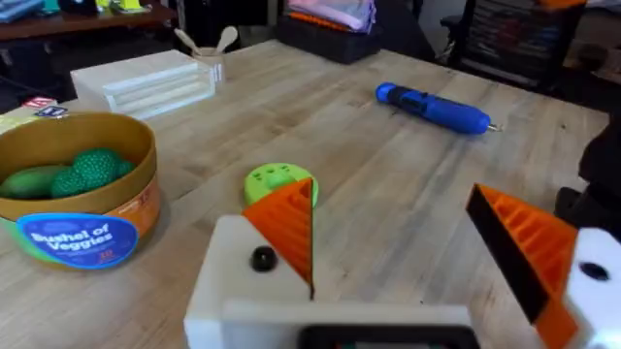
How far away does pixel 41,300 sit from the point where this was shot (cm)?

29.7 cm

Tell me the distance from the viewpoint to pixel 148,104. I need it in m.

0.551 m

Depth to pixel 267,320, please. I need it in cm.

8.7 cm

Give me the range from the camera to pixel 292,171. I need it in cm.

44.3 cm

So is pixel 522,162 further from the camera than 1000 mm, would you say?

No

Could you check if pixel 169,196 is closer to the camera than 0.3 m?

No

